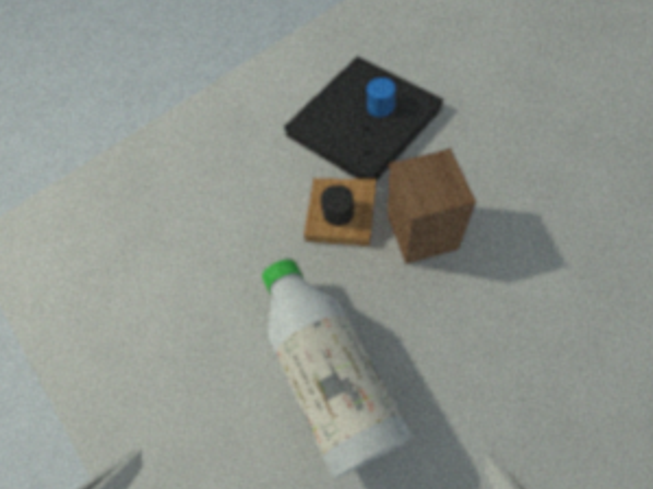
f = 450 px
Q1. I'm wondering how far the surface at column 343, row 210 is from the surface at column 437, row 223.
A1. Roughly 7.8 centimetres.

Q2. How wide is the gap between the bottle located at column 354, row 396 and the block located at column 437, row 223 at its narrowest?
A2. Roughly 7.0 centimetres.

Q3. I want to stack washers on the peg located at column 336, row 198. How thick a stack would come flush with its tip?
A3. Roughly 2.1 centimetres.

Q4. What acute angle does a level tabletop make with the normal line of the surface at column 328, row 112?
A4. Roughly 90°.

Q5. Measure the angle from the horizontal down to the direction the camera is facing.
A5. Roughly 60°.

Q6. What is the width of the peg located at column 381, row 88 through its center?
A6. Roughly 2.5 centimetres.

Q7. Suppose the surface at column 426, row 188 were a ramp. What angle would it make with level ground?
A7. Roughly 0°.

